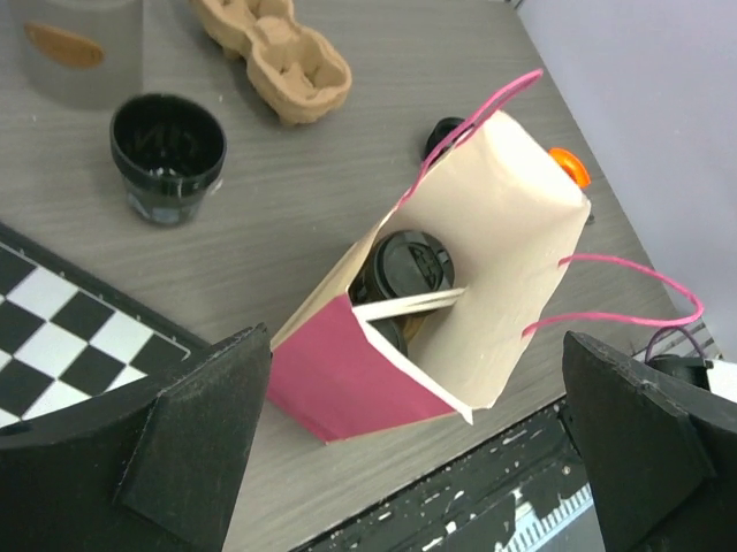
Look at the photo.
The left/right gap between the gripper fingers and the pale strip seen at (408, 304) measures 0.010 meters left.
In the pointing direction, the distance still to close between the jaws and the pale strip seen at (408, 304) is 0.160 meters.
